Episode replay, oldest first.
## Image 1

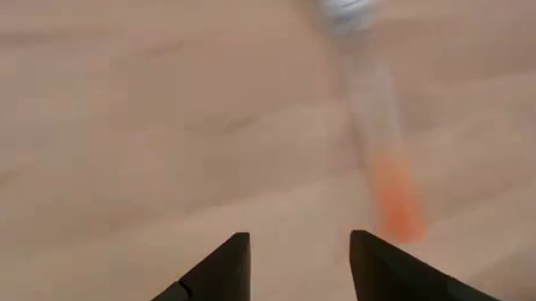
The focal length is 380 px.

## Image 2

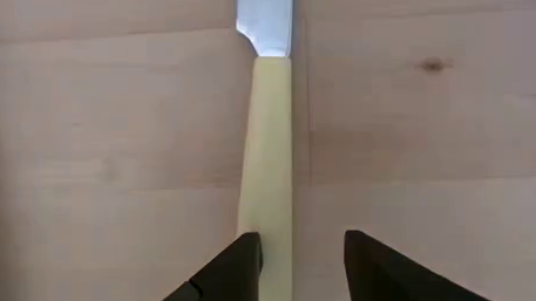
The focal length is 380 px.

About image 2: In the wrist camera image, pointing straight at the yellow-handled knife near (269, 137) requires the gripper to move up.
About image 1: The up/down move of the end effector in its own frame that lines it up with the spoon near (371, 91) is 2 centimeters up.
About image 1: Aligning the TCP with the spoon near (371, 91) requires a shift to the right.
